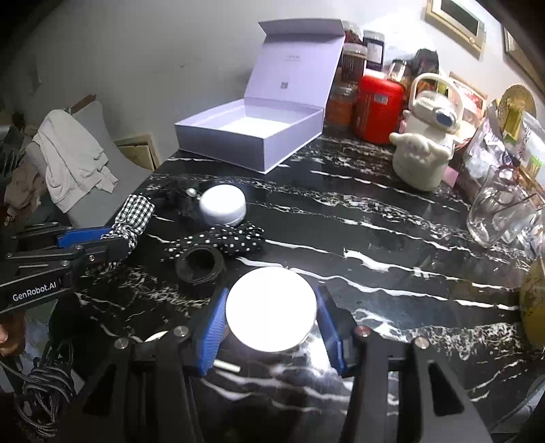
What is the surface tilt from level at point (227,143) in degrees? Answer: 89
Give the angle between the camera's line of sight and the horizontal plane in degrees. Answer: 45
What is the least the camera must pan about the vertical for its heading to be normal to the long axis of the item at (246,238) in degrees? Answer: 12
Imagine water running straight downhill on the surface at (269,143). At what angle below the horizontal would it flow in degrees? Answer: 89
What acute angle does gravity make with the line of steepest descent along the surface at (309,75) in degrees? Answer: 30
